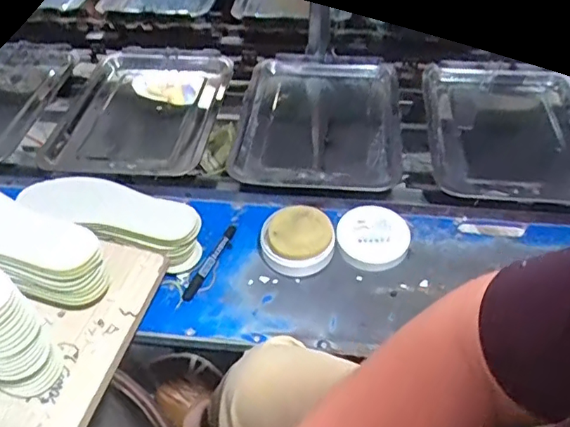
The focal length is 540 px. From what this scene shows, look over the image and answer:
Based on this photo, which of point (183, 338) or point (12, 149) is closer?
point (183, 338)

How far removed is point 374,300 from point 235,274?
7.82 inches

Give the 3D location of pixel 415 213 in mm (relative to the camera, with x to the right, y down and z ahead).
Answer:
(207, -1, 859)

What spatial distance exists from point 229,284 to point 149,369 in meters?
0.506

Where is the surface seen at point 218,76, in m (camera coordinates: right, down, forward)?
(-0.136, -0.280, 1.105)

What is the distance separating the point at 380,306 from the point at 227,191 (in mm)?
345

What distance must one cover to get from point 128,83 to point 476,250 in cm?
75.3

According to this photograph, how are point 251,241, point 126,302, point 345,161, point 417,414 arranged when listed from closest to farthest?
1. point 417,414
2. point 126,302
3. point 251,241
4. point 345,161

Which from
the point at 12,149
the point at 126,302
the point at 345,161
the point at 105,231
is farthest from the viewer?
the point at 345,161

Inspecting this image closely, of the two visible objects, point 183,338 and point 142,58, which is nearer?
point 183,338

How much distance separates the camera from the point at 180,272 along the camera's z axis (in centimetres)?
77.5

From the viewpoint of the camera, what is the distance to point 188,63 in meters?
1.133

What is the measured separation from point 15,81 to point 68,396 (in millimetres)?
746

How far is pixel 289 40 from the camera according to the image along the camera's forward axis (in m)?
1.179

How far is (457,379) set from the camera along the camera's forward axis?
0.337 m

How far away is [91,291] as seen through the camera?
0.641 metres

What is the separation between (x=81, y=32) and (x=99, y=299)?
0.887 meters

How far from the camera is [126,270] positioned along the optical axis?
0.718 metres

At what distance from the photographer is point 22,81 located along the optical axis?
1.090m

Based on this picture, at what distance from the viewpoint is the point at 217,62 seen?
43.83 inches

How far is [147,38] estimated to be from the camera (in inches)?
51.90

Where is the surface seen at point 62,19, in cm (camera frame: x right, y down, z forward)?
(-52.4, -45.7, 127.6)

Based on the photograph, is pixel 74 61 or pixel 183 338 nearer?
pixel 183 338
